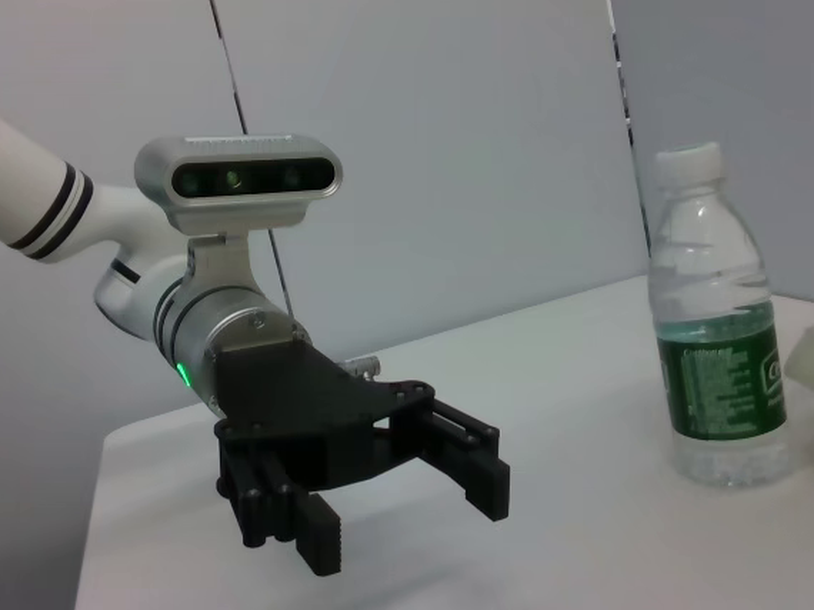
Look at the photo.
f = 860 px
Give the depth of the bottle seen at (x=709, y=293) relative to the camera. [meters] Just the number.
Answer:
0.429
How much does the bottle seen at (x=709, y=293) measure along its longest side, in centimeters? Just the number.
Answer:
17.6
